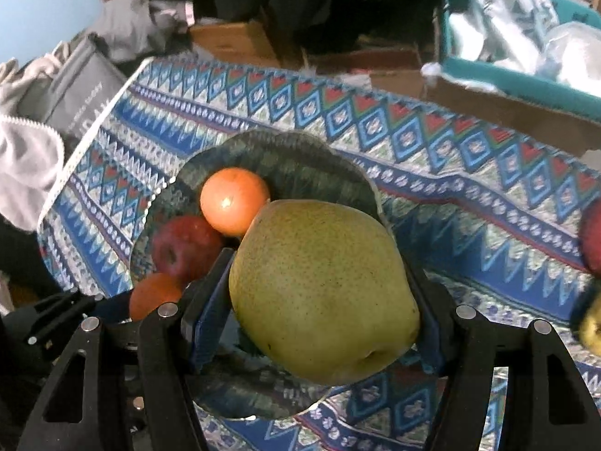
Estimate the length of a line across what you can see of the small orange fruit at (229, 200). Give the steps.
Physical size ~ 5.8 cm
Edge pixels: (212, 225), (251, 172)
Size in pixels = sqrt((251 - 212)**2 + (225 - 172)**2) = 66 px
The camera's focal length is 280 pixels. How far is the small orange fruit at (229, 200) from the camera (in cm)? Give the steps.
Distance = focal length * physical size / size in pixels = 280 * 5.8 / 66 = 24.6 cm
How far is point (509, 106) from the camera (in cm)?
32.1
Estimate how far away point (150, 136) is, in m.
0.37
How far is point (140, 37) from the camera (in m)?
0.61
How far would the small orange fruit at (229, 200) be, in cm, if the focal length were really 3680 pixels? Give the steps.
Distance = focal length * physical size / size in pixels = 3680 * 5.8 / 66 = 323.4 cm
